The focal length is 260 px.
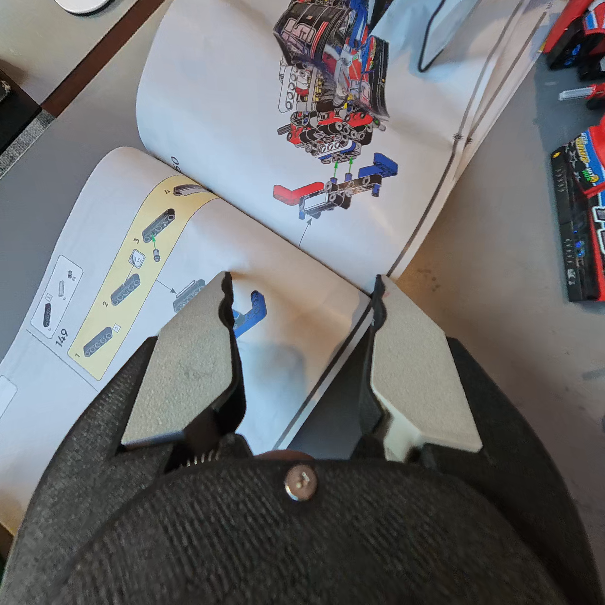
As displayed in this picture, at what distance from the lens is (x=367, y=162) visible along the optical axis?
15.0 centimetres

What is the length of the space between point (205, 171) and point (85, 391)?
0.154 m

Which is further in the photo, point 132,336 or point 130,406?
point 132,336

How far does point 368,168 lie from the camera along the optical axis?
0.149 metres

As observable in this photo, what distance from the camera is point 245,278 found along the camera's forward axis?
0.145 m

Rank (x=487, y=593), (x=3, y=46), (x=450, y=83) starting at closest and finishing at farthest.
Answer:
(x=487, y=593), (x=450, y=83), (x=3, y=46)

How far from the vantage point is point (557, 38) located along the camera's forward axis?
164 millimetres

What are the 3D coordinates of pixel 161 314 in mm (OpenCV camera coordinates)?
(-82, 7, 153)

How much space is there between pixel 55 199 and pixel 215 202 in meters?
0.148

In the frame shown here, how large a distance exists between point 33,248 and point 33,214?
0.027 metres

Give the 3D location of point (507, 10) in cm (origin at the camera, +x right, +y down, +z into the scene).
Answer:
(14.4, -20.5, 18.1)

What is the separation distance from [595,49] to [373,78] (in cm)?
13.2

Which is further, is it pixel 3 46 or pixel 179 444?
pixel 3 46

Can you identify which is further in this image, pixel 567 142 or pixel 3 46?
pixel 3 46

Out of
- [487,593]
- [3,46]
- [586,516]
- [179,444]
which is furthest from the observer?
[3,46]

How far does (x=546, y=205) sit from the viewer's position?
0.169m

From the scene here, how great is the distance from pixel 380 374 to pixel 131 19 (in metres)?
0.330

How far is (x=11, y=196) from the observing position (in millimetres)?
208

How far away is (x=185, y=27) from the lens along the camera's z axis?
16.3cm

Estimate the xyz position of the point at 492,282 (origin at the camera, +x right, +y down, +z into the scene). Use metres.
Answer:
(0.122, -0.013, 0.168)

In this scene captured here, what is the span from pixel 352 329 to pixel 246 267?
6.7 centimetres

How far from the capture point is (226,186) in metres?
0.163

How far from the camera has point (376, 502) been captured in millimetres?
48
